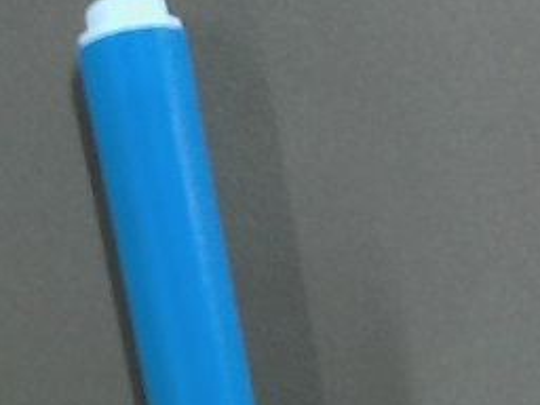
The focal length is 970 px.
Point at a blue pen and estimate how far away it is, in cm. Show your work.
Pixel: (136, 53)
Edges: (149, 402), (250, 382)
Size in pixels = sqrt((250 - 149)^2 + (402 - 382)^2) = 103 px
Actual size: about 1.5 cm
Distance = focal length * actual size / size in pixels = 970 * 1.5 / 103 = 14.1 cm
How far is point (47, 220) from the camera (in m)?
0.153
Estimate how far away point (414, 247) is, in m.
0.154
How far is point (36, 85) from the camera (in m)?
0.151
